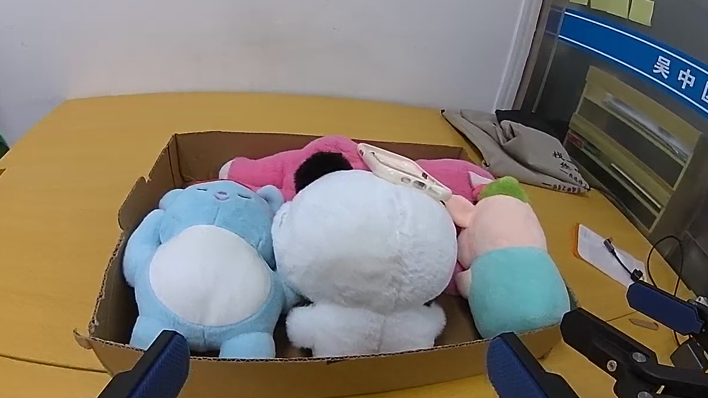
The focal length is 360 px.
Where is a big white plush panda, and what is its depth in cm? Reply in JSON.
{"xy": [367, 248], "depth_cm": 26.4}
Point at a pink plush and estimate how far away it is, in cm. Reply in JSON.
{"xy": [276, 169], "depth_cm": 45.3}
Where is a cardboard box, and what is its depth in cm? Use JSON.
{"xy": [188, 159], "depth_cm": 49.0}
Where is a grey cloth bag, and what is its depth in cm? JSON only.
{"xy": [524, 153], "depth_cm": 73.6}
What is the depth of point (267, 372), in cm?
23.7
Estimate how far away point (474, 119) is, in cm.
90.7
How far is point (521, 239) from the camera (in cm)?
33.0
